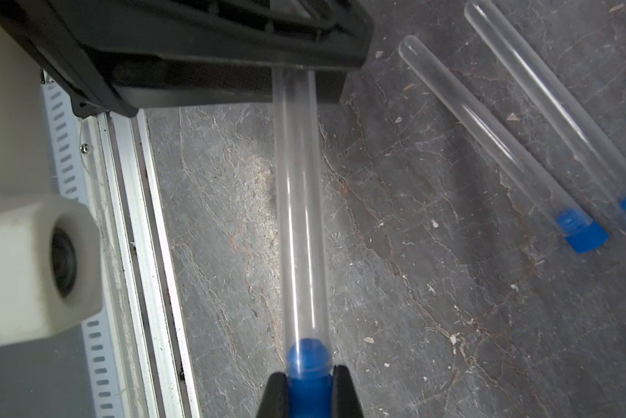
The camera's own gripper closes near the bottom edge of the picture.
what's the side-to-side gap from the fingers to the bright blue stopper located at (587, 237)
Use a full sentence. Centering the tool tip on the bright blue stopper located at (587, 237) calls for a sideways translation of 15.6cm right.
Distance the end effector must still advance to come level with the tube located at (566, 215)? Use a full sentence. To be level with the tube located at (566, 215), the gripper must still advance 9.7cm.
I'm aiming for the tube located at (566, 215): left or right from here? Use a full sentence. For alignment with the tube located at (566, 215), the direction of travel is right.
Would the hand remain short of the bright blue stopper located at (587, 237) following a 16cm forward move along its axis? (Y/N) N
